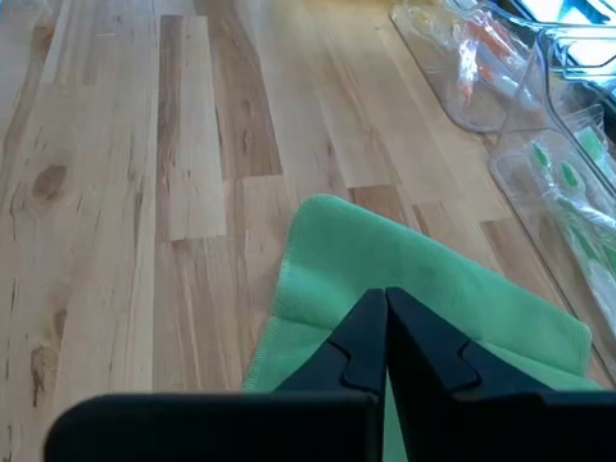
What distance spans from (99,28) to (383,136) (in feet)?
0.918

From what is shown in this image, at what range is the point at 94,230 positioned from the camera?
10.57 inches

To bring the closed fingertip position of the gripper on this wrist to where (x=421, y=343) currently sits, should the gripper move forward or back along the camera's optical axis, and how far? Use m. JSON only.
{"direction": "back", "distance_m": 0.037}

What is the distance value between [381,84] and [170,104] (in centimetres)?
18.9

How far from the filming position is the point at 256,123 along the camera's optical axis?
0.340 metres

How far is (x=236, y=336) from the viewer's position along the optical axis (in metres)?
0.233

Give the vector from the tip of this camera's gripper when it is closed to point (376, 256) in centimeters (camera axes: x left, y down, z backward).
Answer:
(-2.1, -0.3, -14.7)

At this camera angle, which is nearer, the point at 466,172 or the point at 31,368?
the point at 31,368

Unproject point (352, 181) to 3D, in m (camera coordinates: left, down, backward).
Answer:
(-0.034, -0.037, -0.310)

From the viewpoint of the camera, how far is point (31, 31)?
38.8 cm

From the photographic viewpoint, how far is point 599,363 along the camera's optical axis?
0.751 ft

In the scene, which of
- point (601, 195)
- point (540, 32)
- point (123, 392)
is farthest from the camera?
point (601, 195)

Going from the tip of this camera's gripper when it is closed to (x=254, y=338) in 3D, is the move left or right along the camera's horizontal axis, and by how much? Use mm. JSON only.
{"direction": "left", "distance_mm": 51}

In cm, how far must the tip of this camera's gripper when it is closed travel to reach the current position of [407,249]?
15.3

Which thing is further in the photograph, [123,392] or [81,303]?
[81,303]

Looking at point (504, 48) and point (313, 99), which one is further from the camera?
point (504, 48)

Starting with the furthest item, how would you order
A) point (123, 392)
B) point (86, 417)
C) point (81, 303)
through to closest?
point (81, 303), point (123, 392), point (86, 417)

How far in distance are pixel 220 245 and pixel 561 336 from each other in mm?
213

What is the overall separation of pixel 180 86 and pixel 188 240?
159 mm

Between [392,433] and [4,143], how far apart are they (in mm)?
314

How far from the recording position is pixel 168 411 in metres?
0.036

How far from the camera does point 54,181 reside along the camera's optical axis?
0.289m

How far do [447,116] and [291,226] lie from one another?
0.196 metres

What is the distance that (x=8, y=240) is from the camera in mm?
260

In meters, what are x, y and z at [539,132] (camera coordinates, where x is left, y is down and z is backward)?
(-0.199, -0.085, -0.337)

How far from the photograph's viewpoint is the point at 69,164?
298 mm

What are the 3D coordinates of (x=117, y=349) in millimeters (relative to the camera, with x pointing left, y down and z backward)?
(97, 61, -225)
